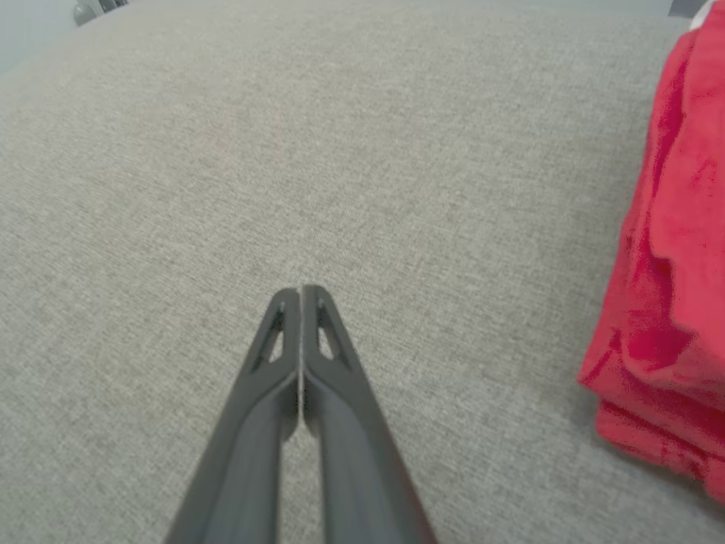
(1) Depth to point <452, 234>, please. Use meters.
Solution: 0.174 m
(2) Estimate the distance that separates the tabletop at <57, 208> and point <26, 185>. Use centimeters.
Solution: 4.0 cm
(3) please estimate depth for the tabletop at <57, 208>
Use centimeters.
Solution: 21.4 cm
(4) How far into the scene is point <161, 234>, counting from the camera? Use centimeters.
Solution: 19.2 cm
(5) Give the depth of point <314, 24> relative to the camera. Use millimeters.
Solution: 303 mm
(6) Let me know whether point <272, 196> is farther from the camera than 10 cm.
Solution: yes
